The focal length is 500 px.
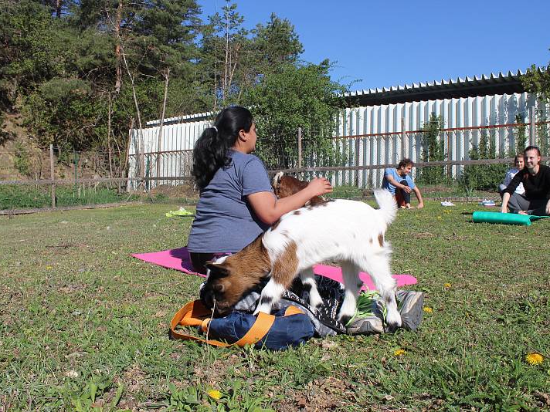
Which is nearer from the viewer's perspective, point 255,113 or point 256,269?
point 256,269

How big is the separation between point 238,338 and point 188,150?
64.0 feet

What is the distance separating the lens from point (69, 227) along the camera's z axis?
439 inches

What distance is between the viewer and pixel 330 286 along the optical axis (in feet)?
13.3

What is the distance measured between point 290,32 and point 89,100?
70.7ft

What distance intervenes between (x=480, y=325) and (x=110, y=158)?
2144cm

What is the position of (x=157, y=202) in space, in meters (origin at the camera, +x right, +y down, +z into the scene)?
(-4.58, -0.14, 19.60)

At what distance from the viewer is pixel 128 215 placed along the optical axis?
1415 centimetres

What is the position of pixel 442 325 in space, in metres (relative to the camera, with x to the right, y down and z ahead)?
(1.13, 0.81, 3.39)

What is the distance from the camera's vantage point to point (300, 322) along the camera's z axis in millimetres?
3084

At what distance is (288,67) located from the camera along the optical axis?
19.5 m

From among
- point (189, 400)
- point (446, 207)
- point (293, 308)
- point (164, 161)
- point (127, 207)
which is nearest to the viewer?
point (189, 400)

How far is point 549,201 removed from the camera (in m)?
8.47

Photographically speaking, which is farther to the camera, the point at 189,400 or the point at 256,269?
the point at 256,269

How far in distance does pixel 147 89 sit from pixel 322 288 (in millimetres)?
25966

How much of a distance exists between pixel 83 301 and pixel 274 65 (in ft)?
113

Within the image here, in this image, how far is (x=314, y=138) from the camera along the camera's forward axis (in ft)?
57.8

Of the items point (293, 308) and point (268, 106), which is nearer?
point (293, 308)

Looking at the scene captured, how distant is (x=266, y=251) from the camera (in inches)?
130

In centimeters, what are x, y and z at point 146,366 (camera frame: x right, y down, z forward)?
(-73, 91, 286)

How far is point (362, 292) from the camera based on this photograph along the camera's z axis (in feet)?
13.3

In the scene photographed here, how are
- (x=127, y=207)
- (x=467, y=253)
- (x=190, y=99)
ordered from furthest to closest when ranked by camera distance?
1. (x=190, y=99)
2. (x=127, y=207)
3. (x=467, y=253)

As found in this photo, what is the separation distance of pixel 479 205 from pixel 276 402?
11.3 metres
